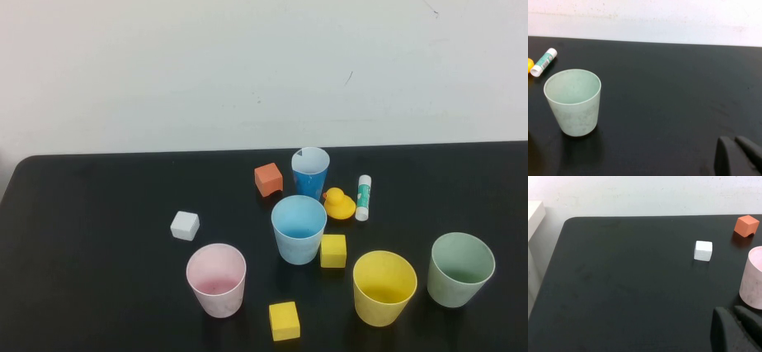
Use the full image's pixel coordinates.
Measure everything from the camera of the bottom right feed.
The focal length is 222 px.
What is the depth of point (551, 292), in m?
0.410
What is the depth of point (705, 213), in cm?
66.0
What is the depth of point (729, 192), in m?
0.623
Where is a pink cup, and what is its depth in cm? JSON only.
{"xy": [752, 278], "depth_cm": 37.1}
